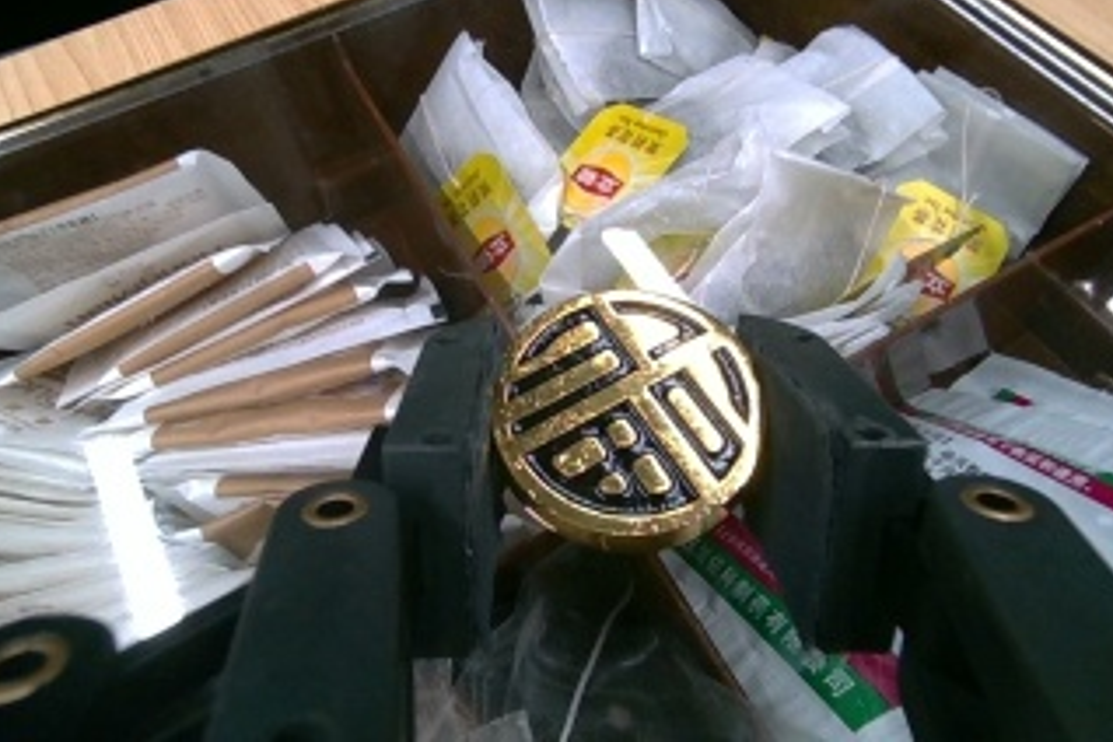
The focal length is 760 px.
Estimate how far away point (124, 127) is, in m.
0.164
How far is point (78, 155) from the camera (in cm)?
16.2
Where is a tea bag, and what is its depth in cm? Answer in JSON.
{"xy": [596, 68], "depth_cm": 18.1}
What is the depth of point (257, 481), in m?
0.121
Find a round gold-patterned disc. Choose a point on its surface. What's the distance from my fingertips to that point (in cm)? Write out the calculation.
Where the fingertips would meet: pixel (611, 366), depth ≈ 11.2 cm
Round gold-patterned disc: pixel (642, 470), depth ≈ 8.0 cm
Ahead = object depth - fingertip depth = 8.0 - 11.2 = -3.2 cm
Right of the fingertips ≈ 0.1 cm
Down from the fingertips ≈ 0.9 cm
Straight-line distance = sqrt(ahead^2 + right^2 + down^2) = sqrt((-3.2)^2 + 0.1^2 + 0.9^2) = 3.3 cm
